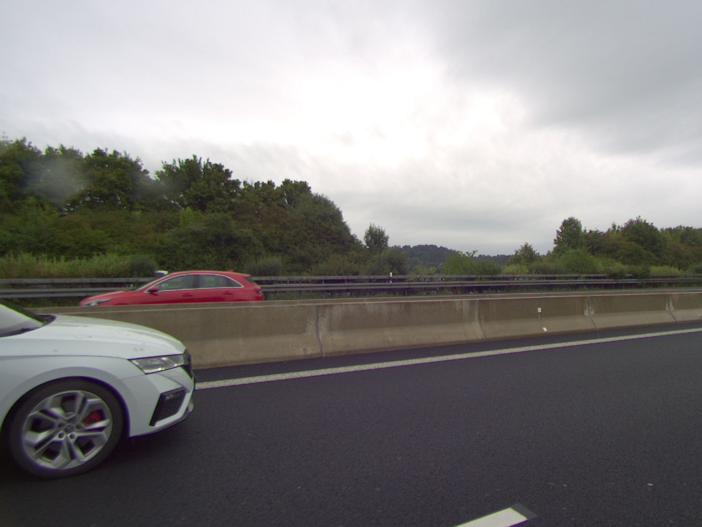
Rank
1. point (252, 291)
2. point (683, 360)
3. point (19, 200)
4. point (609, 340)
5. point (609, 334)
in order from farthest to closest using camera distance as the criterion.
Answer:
1. point (19, 200)
2. point (252, 291)
3. point (609, 334)
4. point (609, 340)
5. point (683, 360)

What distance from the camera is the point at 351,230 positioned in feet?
209

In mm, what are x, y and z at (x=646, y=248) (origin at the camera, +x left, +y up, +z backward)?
(-51636, 2453, -76098)

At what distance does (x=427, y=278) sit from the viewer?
27.4m

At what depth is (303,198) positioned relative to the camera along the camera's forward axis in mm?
53822

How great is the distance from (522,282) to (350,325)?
2724cm

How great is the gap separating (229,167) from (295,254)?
43.1 feet

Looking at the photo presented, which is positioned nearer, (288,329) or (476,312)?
(288,329)

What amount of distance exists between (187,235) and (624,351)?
1555 inches

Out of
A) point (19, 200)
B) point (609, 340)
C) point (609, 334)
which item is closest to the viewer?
point (609, 340)

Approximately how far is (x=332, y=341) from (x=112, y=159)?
1841 inches

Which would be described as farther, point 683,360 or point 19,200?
point 19,200

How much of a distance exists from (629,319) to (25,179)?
4900 centimetres

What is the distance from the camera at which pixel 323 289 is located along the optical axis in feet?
42.6

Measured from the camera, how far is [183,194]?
48155 mm

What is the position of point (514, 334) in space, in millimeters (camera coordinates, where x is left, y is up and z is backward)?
(-3383, -1422, -9197)

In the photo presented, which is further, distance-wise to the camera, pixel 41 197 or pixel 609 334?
pixel 41 197

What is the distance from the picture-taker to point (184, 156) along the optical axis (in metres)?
48.7

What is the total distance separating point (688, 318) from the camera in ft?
39.9

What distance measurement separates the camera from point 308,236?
49883 millimetres

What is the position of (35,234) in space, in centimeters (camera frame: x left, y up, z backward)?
(2459, 217, -3731)

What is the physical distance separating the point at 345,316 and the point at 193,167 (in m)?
45.6

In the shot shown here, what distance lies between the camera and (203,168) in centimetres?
4858
